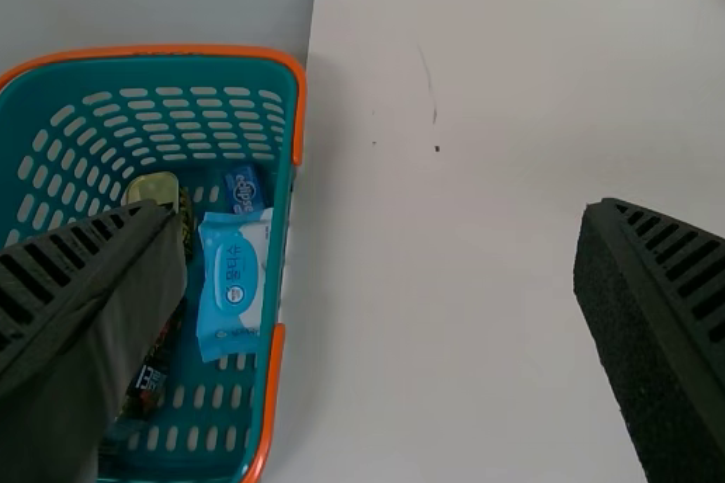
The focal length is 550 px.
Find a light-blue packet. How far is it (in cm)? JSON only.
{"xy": [235, 239], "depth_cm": 55.2}
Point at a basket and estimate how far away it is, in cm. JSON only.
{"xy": [69, 125], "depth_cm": 52.6}
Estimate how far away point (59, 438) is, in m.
0.07
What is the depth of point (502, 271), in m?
0.45
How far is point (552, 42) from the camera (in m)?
0.56
